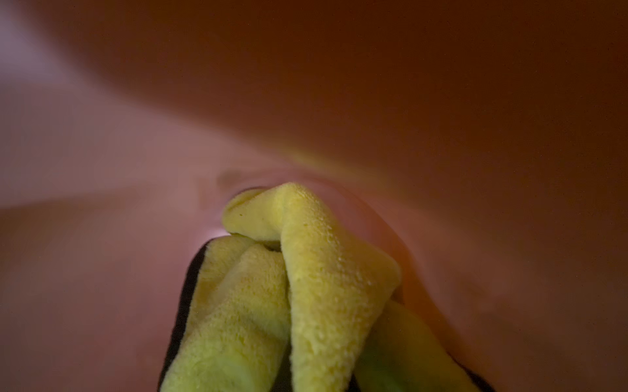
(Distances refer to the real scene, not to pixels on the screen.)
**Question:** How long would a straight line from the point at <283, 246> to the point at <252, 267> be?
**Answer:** 19 mm.

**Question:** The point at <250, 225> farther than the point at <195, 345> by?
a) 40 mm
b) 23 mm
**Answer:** a

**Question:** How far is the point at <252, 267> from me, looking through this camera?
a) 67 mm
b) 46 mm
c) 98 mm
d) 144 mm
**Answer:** c

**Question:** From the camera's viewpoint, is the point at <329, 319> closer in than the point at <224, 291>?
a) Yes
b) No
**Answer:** a

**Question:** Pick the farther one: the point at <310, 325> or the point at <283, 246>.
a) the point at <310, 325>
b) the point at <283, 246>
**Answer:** b

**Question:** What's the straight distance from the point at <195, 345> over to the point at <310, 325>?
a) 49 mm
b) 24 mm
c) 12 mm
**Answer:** a

